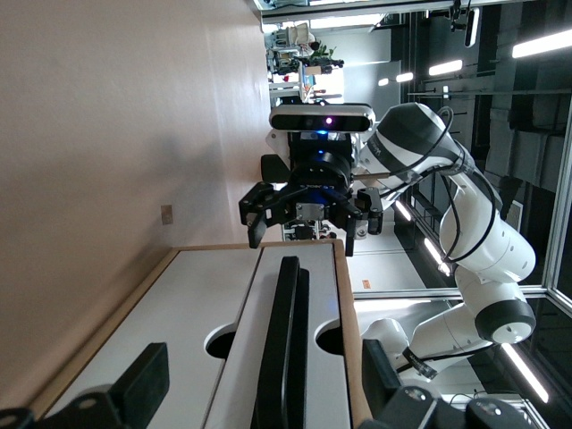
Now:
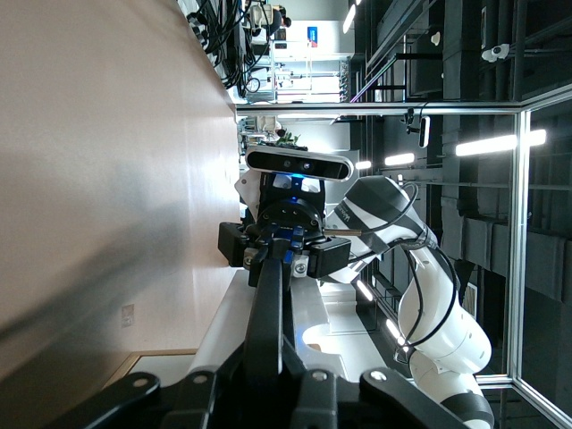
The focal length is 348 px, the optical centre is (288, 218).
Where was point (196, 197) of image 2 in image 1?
[225, 113]
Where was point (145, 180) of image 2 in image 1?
[170, 90]
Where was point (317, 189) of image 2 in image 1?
moved
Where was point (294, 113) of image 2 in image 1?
[328, 16]
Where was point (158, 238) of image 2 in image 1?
[189, 149]
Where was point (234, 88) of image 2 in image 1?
out of view
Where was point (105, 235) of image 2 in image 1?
[137, 141]
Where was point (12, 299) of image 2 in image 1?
[66, 190]
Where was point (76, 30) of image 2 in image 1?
out of view
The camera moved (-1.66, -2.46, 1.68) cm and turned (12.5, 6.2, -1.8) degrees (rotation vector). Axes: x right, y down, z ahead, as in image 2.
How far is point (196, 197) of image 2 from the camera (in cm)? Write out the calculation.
In image 1: (225, 113)
Lens distortion: small
Corrected for the turn = (225, 113) rotated by (-12.5, -6.2, 1.8) degrees = (191, 188)
Parallax in y = 188 − 197 = -9 px, too small to triangulate
Depth ≈ 70.6 cm
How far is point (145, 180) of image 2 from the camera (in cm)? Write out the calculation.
In image 1: (170, 90)
Lens distortion: small
Corrected for the turn = (170, 90) rotated by (-12.5, -6.2, 1.8) degrees = (137, 163)
Parallax in y = 163 − 180 = -17 px
Pixels from centre = 163 − 218 = -55 px
Depth = (focal length × move down − pixels from centre × move ahead) ÷ parallax = (348 × (-2.46) − (-55) × 1.68) ÷ (-17) = (-856.08 − (-92.4)) ÷ (-17) = -763.68 ÷ (-17) = 44.9 cm
